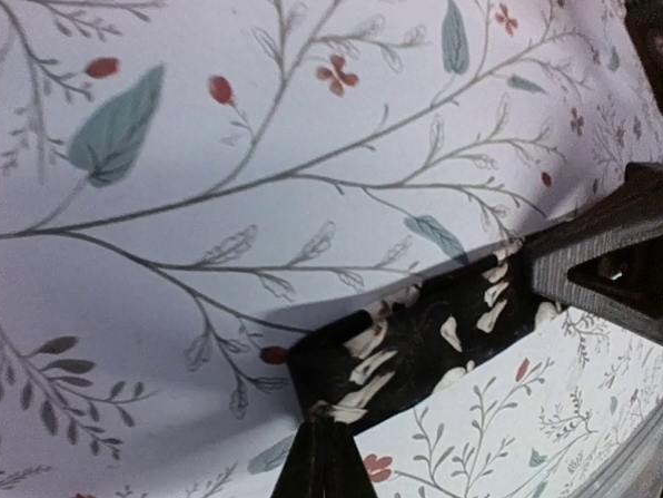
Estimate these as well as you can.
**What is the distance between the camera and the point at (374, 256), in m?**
approx. 0.110 m

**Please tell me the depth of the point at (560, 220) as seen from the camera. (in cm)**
approx. 15.0 cm

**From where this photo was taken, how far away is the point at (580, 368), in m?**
approx. 0.179 m

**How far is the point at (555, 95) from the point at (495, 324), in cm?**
approx. 10.6 cm

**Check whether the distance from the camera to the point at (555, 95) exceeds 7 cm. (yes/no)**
yes

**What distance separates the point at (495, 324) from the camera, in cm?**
approx. 12.4 cm

